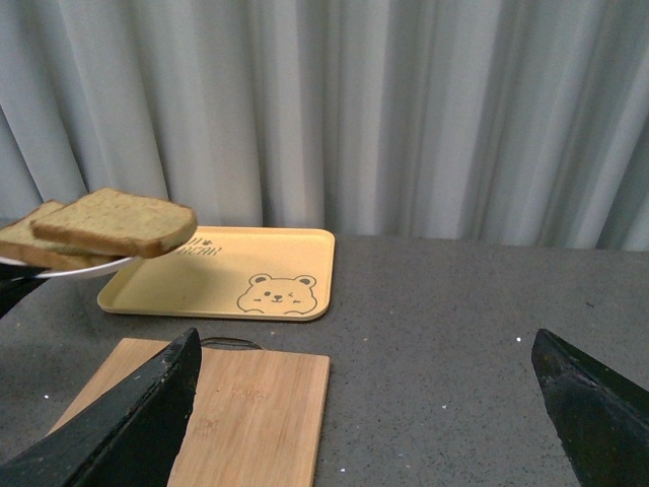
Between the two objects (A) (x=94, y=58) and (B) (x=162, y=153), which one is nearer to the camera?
(A) (x=94, y=58)

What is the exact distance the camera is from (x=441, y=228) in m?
0.71

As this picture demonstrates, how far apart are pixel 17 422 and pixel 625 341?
667 mm

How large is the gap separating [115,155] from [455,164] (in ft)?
1.82

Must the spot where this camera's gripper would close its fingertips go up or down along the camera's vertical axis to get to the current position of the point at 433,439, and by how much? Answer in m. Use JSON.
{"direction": "down", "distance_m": 0.153}

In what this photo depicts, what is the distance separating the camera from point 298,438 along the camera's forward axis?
345 mm

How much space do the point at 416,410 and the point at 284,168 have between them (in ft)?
1.43

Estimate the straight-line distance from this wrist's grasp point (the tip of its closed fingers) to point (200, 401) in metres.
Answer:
0.33

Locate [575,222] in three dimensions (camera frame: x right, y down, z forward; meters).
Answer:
(0.422, -0.044, 0.674)

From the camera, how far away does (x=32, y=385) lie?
42.9 cm

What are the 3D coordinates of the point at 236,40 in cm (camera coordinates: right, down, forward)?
(-12.7, -29.9, 57.6)

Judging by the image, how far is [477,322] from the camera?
50.9 centimetres

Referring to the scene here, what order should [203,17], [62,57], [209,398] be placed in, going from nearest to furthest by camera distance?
[209,398] → [203,17] → [62,57]

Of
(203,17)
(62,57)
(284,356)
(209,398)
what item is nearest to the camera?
(209,398)

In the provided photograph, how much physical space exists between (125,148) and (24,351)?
13.26 inches

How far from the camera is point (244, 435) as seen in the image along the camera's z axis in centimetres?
34.8

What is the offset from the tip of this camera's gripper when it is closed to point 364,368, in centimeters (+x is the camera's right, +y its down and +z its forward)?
(3.6, 11.0, 34.3)

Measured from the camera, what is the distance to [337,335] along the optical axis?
1.606 feet

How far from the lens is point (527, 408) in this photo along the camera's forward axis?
1.305ft

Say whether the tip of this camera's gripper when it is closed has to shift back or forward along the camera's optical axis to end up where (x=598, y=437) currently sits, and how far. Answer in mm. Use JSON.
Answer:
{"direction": "back", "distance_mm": 22}

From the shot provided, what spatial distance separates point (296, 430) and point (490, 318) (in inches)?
11.72

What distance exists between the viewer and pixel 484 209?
0.71 metres

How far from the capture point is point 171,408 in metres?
0.08

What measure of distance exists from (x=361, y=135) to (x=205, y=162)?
10.18 inches

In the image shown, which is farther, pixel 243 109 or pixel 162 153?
pixel 162 153

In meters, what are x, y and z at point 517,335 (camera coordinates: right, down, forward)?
(0.235, 0.106, 0.489)
